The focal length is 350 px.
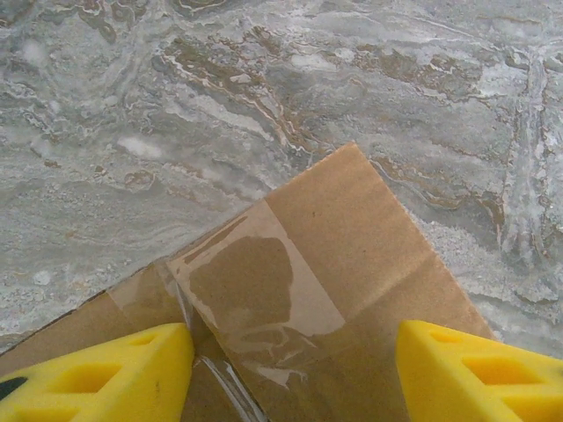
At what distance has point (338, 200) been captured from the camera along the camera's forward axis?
11.5 cm

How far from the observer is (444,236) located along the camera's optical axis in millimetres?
283

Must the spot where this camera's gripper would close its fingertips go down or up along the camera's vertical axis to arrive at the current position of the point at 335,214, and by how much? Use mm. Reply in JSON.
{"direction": "up", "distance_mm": 34}

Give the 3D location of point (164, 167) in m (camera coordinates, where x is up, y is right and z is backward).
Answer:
(0.034, -0.092, -0.262)

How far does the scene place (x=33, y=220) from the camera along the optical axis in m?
0.244

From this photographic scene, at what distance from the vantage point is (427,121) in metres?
0.298

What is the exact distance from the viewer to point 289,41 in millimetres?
293

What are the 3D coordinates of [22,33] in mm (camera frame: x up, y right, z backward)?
(138, -204, -265)

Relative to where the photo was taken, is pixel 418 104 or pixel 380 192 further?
pixel 418 104

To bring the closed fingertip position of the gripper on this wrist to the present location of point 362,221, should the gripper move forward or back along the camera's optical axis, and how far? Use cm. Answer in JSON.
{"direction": "forward", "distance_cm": 2.2}

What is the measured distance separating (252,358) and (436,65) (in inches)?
12.11

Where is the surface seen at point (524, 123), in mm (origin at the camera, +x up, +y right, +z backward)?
(80, 217, -311)

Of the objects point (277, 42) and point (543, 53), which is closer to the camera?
point (277, 42)

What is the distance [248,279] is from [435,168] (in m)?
0.238

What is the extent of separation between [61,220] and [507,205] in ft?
1.168

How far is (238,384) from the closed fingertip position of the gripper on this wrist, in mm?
23

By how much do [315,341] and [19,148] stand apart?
0.266 metres

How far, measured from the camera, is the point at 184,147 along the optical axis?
26.7 centimetres

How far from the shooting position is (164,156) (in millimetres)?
264

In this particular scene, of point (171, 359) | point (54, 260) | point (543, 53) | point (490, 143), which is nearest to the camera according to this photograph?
point (171, 359)

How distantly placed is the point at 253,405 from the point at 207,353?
0.021 metres

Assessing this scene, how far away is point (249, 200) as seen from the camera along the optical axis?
0.267 metres

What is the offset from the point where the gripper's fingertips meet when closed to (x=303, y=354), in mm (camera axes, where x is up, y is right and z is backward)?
(-8, 4, -11)

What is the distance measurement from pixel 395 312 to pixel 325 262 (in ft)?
0.088

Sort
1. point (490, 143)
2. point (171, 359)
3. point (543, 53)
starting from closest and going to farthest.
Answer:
point (171, 359), point (490, 143), point (543, 53)

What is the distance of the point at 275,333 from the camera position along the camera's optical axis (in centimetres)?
10.5

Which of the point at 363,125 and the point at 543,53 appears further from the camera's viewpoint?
the point at 543,53
